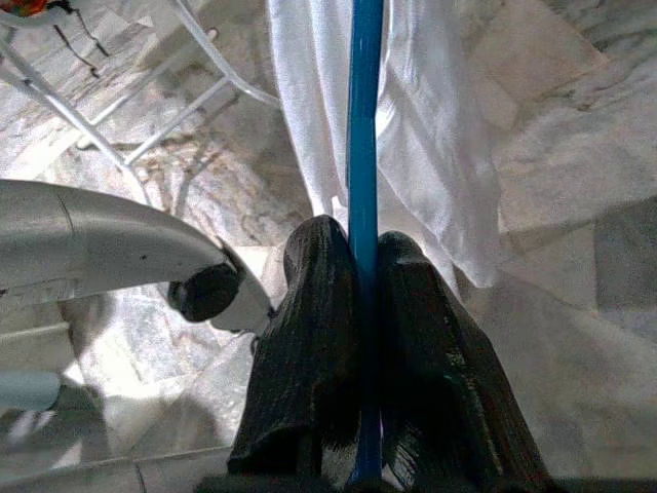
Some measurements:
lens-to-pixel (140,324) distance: 95.4 cm.
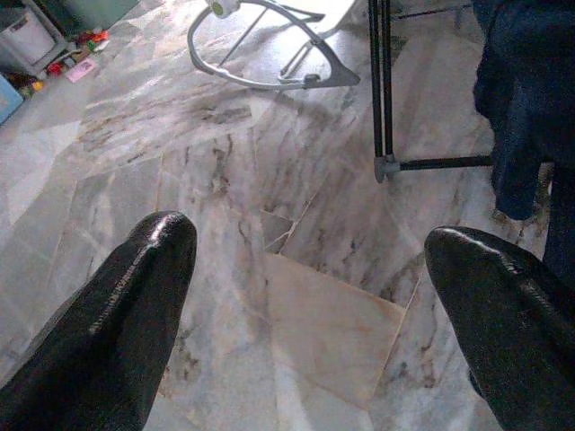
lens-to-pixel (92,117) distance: 127.5 cm.
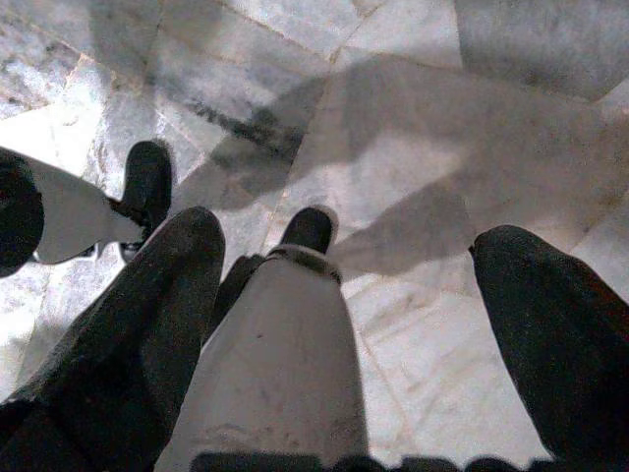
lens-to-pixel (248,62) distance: 57.8 cm.
